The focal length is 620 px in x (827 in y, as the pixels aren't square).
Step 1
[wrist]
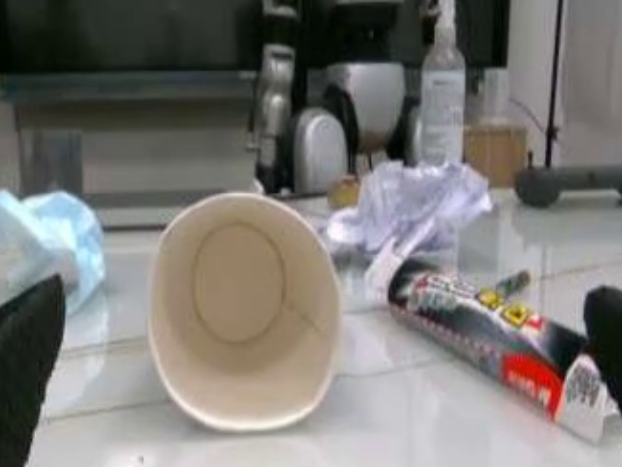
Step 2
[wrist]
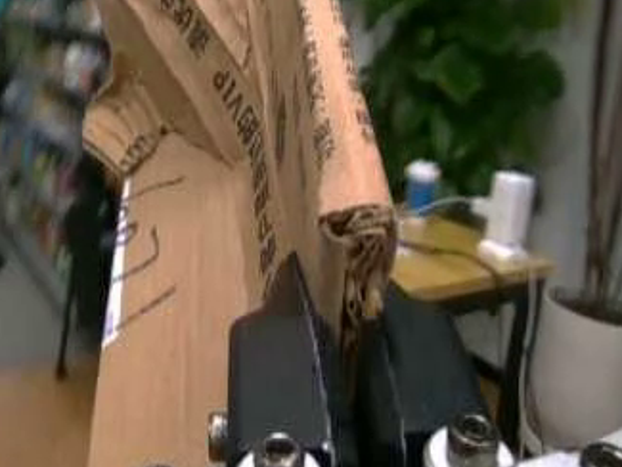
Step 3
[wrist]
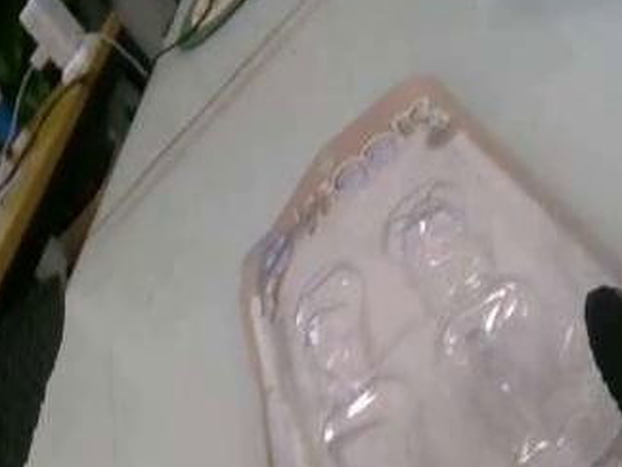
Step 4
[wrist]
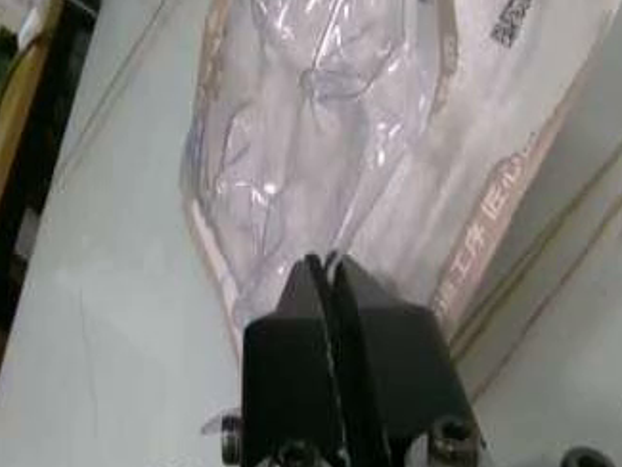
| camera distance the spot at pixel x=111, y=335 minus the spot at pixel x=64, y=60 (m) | -1.06 |
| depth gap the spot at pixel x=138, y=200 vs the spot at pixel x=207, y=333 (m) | 0.11 |
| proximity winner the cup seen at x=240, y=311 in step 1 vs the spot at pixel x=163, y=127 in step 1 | cup seen at x=240, y=311 in step 1 |
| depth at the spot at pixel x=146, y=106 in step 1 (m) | 2.53 |
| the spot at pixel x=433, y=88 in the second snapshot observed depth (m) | 2.57 |
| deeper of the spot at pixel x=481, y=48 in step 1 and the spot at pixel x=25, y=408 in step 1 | spot at pixel x=481, y=48 in step 1 |
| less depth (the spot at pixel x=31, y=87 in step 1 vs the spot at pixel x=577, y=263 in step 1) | spot at pixel x=577, y=263 in step 1 |
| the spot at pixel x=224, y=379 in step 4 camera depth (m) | 0.19 |
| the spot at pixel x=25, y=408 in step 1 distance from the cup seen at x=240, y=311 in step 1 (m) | 0.28 |
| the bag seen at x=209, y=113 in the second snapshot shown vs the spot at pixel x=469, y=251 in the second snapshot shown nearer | bag seen at x=209, y=113 in the second snapshot shown |
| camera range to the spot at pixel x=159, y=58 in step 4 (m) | 0.39 |
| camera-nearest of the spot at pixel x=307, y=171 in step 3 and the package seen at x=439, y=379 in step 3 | package seen at x=439, y=379 in step 3 |
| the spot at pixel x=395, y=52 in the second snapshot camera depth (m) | 2.65 |
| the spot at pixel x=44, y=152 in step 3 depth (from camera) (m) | 1.22 |
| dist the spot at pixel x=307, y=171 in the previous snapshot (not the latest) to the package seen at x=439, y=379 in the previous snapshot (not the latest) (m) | 0.13 |
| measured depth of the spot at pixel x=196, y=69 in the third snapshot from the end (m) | 0.19 |
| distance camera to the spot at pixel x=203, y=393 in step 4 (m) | 0.20 |
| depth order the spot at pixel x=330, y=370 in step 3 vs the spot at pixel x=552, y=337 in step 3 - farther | spot at pixel x=330, y=370 in step 3 |
